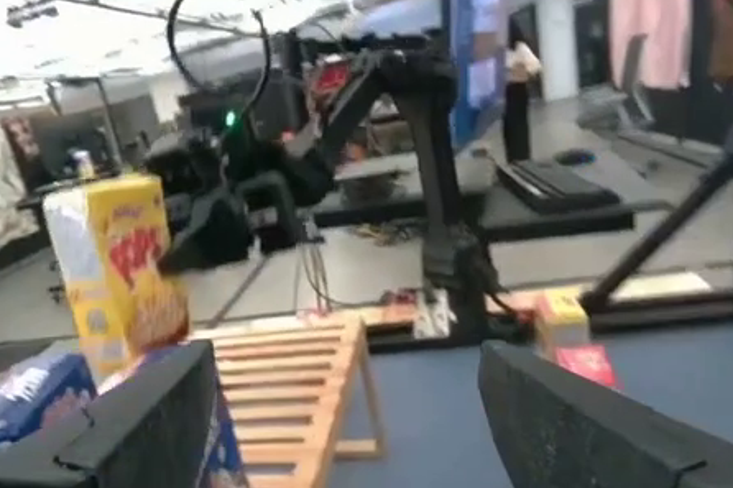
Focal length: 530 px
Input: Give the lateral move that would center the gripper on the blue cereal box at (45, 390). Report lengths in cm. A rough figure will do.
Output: 14 to the left
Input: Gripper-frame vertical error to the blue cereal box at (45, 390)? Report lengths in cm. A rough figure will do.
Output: 9 down
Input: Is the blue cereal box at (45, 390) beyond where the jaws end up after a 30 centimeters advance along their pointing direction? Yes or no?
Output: no
